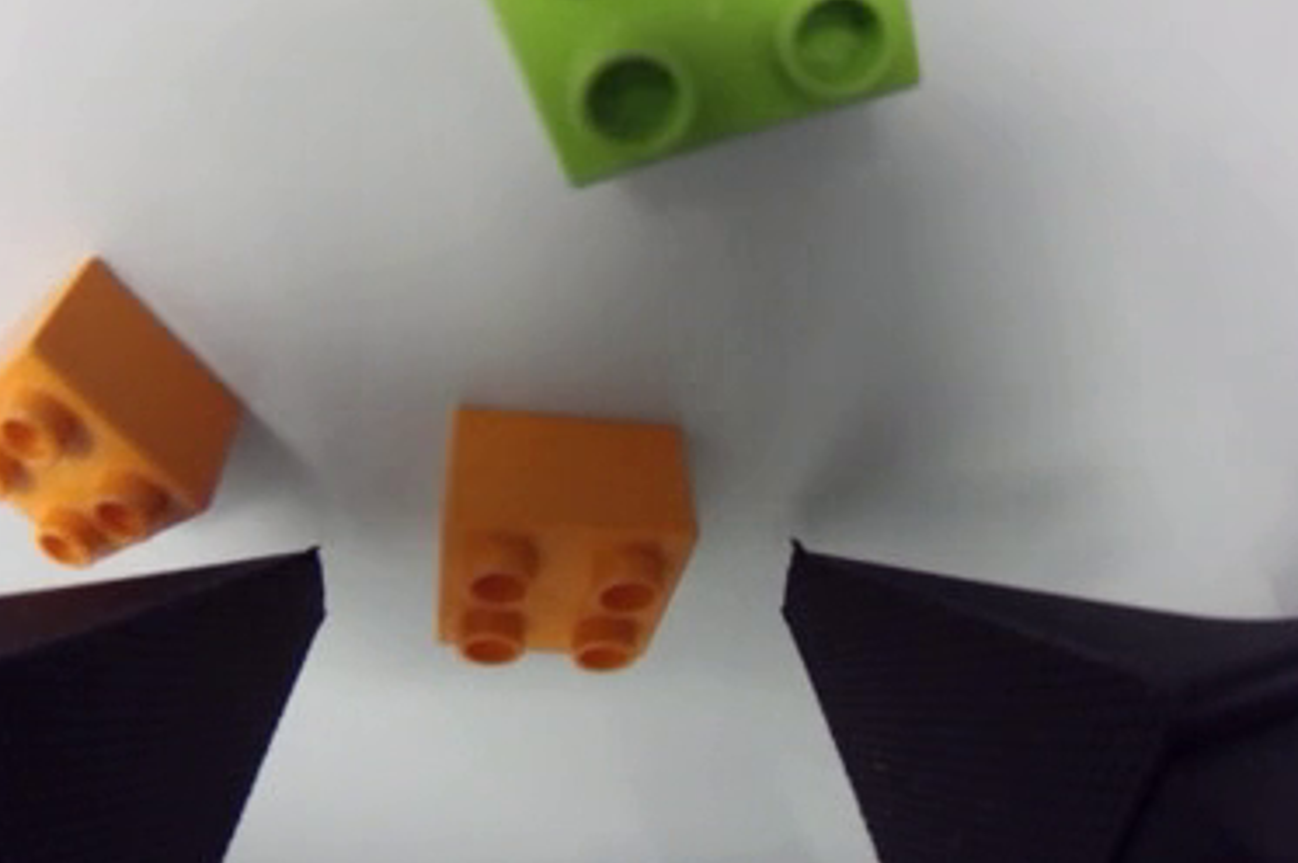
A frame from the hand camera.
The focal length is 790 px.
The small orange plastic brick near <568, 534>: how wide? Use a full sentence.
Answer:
Edge to edge, the small orange plastic brick near <568, 534> spans 3.0 centimeters.
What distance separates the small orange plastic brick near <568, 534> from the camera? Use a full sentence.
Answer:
In camera coordinates, the small orange plastic brick near <568, 534> has a depth of 9.3 centimeters.
